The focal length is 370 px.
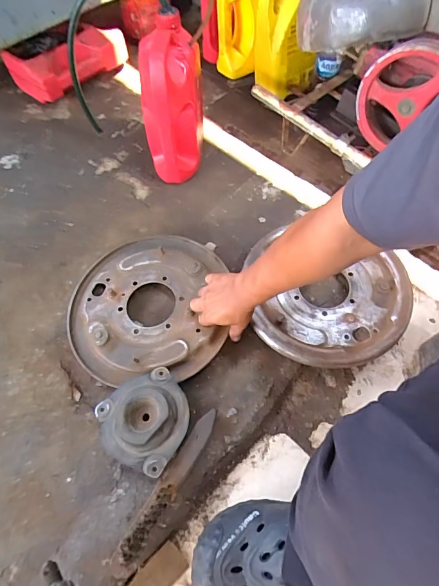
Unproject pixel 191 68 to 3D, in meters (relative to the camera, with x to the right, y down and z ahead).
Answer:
(-0.053, -0.427, 0.700)

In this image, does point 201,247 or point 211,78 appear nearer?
point 201,247

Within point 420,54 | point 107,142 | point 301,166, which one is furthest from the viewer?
point 107,142

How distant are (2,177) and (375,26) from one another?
81.6cm

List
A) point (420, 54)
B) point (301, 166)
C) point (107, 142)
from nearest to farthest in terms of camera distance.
point (420, 54)
point (301, 166)
point (107, 142)

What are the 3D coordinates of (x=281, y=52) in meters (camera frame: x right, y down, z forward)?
(0.138, -0.538, 0.817)

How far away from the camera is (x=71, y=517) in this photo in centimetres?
53.9

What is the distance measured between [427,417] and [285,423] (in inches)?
18.09

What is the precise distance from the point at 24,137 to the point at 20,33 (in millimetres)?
216

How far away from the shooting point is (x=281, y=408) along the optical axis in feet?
2.07

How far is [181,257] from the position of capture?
0.71 metres

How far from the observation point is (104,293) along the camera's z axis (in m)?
0.70

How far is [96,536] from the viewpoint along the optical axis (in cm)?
52.0

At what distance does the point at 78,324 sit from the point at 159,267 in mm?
180

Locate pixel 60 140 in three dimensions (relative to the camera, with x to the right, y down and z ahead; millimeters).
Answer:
(-381, -366, 892)

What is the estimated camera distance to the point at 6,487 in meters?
0.56

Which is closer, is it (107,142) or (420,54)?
(420,54)

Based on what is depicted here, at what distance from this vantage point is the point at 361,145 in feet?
2.36

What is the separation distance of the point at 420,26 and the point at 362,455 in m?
0.78

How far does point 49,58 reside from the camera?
0.88 meters

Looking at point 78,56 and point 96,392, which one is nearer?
point 96,392

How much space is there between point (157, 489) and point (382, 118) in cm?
78.3

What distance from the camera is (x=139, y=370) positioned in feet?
2.06
